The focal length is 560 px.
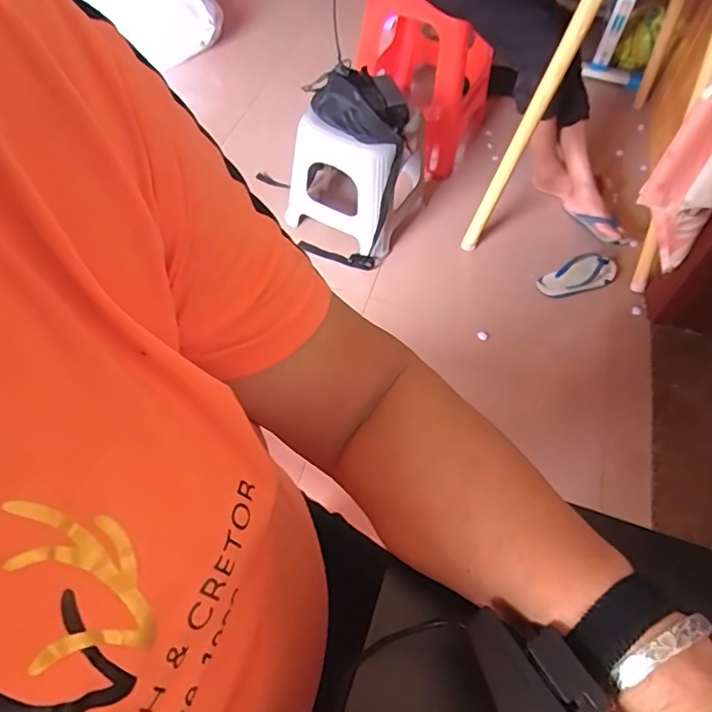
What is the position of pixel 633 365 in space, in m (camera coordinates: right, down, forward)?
(0.683, 0.022, 1.371)

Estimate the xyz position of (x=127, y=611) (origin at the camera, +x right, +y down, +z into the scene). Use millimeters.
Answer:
(-86, 96, 210)

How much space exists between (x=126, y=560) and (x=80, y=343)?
0.280 feet

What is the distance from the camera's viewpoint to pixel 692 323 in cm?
151.1

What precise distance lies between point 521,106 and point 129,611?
1597 millimetres

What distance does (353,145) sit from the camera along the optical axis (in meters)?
1.271

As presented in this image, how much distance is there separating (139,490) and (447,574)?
0.158 meters

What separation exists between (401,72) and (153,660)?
1.952 meters

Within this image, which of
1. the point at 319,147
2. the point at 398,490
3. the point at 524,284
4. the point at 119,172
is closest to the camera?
the point at 119,172

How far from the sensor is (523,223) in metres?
1.634

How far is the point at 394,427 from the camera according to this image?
302 millimetres

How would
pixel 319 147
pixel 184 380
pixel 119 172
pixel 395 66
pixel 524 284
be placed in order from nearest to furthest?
pixel 119 172 → pixel 184 380 → pixel 319 147 → pixel 524 284 → pixel 395 66

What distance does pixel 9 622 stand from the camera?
0.185 metres

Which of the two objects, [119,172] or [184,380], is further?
[184,380]

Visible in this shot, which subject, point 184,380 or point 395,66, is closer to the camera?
point 184,380

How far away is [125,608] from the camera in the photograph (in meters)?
0.210

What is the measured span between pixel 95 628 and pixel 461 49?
5.214 ft

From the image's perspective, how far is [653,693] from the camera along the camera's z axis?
0.695ft

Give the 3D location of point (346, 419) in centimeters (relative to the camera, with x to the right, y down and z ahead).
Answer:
(-0.5, 3.7, 32.2)

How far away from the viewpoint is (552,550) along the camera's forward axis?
0.836 feet

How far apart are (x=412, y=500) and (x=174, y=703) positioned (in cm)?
14.1

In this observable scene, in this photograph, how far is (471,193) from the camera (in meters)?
1.691

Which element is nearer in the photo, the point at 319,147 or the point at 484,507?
the point at 484,507
